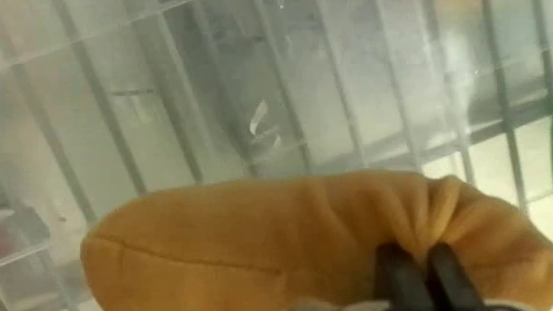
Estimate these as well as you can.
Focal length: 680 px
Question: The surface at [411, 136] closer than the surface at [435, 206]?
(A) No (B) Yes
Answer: (A) No

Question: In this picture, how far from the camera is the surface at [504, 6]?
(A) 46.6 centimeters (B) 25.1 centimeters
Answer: (B) 25.1 centimeters

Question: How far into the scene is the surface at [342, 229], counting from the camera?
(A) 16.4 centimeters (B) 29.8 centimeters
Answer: (A) 16.4 centimeters

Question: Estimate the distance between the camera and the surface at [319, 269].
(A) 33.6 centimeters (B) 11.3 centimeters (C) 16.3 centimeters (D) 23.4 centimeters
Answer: (C) 16.3 centimeters

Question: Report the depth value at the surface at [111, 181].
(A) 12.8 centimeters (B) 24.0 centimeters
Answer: (B) 24.0 centimeters

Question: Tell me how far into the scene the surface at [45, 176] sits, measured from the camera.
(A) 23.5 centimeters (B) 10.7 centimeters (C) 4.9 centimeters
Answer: (A) 23.5 centimeters

